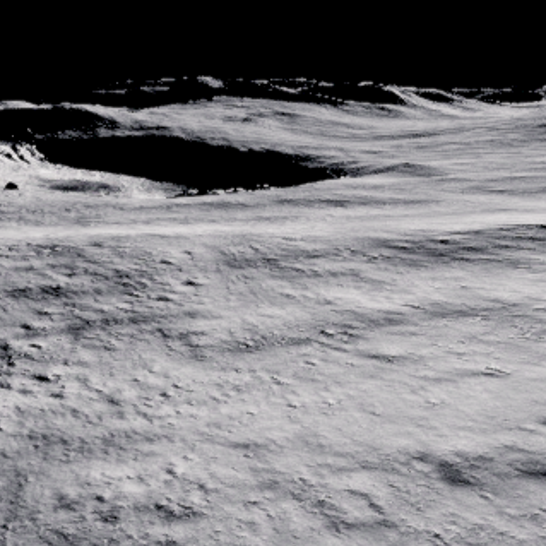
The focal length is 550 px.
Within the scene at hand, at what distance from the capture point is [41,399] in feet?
62.5

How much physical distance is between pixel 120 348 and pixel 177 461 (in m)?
10.3

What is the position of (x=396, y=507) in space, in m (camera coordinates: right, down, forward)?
(2.59, 4.96, 11.33)

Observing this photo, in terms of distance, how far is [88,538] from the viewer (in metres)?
11.4

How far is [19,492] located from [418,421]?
10.6 metres

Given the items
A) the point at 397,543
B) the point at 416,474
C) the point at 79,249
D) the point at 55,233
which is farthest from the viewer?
the point at 55,233

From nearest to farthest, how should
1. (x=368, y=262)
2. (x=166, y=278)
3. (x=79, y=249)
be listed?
(x=166, y=278)
(x=368, y=262)
(x=79, y=249)

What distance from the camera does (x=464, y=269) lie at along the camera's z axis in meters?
34.2

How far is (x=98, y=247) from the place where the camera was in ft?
140

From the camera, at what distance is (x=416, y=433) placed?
47.2ft

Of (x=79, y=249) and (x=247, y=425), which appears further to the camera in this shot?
(x=79, y=249)

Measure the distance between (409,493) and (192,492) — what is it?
16.4 ft

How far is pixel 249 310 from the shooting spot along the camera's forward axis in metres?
27.9

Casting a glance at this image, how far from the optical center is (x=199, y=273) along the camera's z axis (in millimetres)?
35342

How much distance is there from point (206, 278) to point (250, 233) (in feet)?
51.4

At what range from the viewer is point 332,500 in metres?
11.8

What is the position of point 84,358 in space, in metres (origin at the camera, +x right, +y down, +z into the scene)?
(-7.79, 3.60, 22.60)

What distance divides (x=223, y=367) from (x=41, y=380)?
688cm

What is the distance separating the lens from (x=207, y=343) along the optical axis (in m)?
23.6

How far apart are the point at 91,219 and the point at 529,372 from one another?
207ft

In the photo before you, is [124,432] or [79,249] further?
[79,249]

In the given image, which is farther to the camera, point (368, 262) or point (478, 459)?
point (368, 262)

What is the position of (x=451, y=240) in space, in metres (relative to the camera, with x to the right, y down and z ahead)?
(13.60, -2.38, 41.86)
